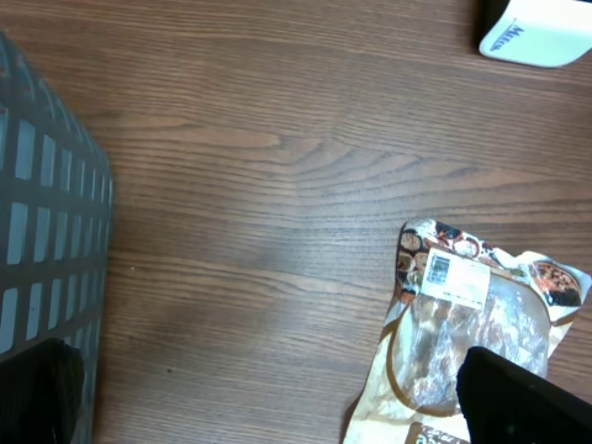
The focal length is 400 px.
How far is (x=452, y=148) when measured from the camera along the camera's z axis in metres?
0.380

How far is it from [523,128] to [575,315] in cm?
17.6

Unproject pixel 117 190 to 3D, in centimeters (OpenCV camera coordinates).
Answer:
(-15.8, -2.8, 34.3)

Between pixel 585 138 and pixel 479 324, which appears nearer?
pixel 479 324

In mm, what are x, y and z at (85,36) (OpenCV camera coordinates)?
(-191, -169, 349)

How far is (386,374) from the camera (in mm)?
358

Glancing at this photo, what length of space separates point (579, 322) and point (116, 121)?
459 mm

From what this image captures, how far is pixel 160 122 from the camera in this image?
1.154 ft

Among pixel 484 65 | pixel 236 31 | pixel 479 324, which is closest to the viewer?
pixel 479 324

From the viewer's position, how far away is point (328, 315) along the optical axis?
1.174 feet

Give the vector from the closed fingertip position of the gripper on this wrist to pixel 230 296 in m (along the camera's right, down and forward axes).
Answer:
(-0.051, 0.031, 0.254)

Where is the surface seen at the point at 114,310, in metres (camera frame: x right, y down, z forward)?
(-0.158, 0.077, 0.336)

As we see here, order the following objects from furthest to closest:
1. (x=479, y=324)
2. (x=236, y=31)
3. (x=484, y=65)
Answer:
(x=484, y=65) > (x=236, y=31) > (x=479, y=324)

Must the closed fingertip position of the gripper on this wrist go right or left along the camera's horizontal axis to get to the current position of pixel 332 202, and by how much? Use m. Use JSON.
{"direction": "right", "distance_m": 0.040}

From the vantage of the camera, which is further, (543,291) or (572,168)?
(572,168)

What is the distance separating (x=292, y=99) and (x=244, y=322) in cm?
20.5

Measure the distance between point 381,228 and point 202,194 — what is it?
0.163 metres

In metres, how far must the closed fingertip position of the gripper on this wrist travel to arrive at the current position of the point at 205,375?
0.276

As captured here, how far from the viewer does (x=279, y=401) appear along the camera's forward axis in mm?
348

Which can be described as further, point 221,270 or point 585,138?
point 585,138

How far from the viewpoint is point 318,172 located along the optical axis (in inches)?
14.37

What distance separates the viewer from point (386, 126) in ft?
1.230

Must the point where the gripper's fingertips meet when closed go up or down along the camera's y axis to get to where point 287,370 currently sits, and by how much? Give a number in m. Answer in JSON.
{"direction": "down", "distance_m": 0.096}

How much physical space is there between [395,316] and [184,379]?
193 mm

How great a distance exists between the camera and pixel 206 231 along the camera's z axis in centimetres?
35.0

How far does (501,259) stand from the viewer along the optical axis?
1.207 feet

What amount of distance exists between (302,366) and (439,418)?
12.9 cm
